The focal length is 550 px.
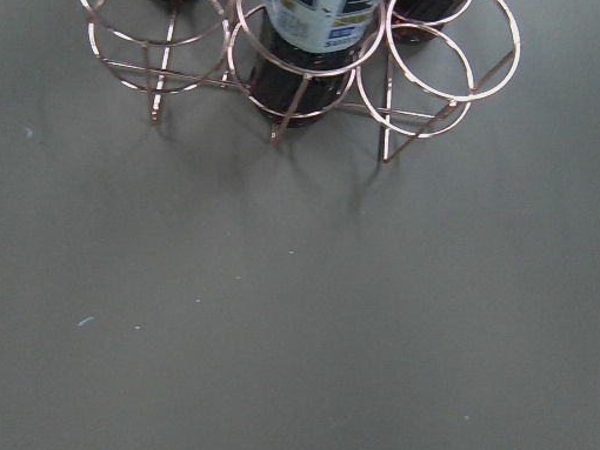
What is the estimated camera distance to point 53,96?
1.261 ft

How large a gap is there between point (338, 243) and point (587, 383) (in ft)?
0.739

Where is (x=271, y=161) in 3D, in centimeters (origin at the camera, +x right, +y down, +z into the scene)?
(-2.2, -4.7, 40.8)

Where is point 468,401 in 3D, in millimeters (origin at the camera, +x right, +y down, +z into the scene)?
(124, 130, 403)

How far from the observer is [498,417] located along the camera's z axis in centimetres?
40.6

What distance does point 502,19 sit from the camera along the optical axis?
1.579 feet

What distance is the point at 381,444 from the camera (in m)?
0.383

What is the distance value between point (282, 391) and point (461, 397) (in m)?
0.134

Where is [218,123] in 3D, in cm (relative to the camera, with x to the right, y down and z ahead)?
(-6.1, -7.5, 40.6)

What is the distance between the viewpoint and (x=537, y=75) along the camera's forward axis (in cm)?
47.7

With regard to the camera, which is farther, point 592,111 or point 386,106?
point 592,111

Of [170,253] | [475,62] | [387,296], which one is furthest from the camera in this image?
[475,62]

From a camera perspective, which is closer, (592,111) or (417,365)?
(417,365)

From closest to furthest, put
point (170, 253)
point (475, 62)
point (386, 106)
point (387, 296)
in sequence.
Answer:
1. point (170, 253)
2. point (387, 296)
3. point (386, 106)
4. point (475, 62)

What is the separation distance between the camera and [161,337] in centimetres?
36.7

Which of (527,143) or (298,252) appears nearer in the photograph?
(298,252)

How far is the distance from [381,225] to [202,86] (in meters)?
0.171

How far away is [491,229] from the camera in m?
0.436

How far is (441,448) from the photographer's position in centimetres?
39.2

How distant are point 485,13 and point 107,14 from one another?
0.315 m

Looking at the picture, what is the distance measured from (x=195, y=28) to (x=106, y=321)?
0.227 metres

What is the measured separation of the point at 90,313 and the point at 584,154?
415 millimetres

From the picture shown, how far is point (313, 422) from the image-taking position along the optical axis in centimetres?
37.7
